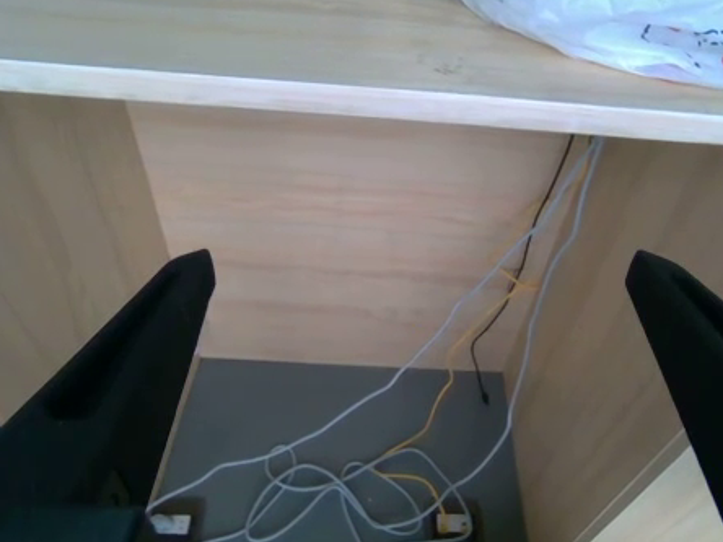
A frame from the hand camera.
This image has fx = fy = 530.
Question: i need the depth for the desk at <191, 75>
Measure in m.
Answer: Close to 0.293m.

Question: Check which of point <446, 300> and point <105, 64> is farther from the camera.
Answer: point <446, 300>

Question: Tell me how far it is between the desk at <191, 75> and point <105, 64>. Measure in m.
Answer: My estimate is 0.048m.

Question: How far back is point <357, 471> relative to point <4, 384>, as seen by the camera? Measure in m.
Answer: Around 0.506m, I think.

